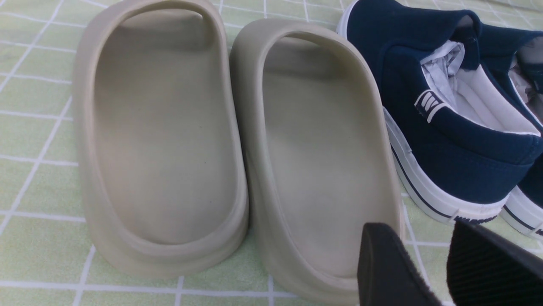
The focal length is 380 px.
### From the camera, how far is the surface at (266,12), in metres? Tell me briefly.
Around 0.479 metres.

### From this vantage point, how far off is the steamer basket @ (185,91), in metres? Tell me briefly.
I can't tell, because I don't see any steamer basket.

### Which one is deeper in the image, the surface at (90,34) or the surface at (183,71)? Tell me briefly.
Probably the surface at (183,71).

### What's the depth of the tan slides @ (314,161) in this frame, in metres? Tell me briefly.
Around 0.295 metres.

